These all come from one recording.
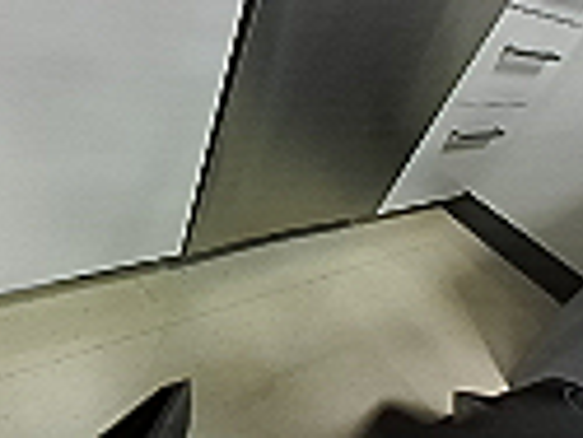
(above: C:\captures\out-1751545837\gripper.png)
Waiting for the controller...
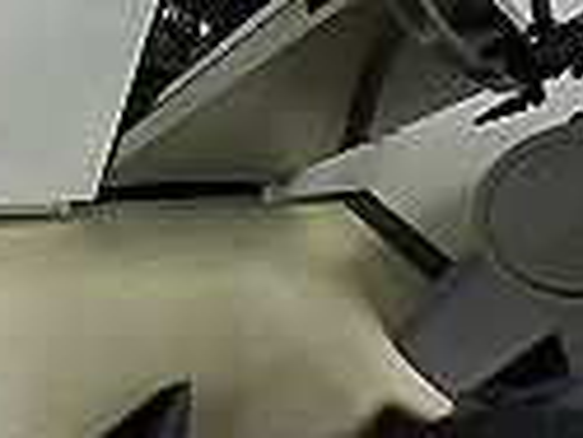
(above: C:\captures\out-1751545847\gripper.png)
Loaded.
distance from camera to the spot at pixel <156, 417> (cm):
11.5
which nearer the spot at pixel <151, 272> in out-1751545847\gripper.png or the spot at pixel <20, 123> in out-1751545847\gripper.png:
spot at pixel <20, 123> in out-1751545847\gripper.png
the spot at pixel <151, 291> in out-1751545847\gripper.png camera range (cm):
100.8
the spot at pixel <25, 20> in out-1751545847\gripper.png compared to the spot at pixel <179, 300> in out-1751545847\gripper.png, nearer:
spot at pixel <25, 20> in out-1751545847\gripper.png
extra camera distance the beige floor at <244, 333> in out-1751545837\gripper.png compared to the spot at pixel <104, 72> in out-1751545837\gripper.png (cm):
38.2
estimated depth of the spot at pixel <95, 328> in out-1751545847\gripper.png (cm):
85.5
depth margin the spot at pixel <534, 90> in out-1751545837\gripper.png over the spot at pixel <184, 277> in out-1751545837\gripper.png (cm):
39.3
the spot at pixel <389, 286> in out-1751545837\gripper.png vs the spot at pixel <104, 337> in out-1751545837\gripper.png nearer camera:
spot at pixel <104, 337> in out-1751545837\gripper.png
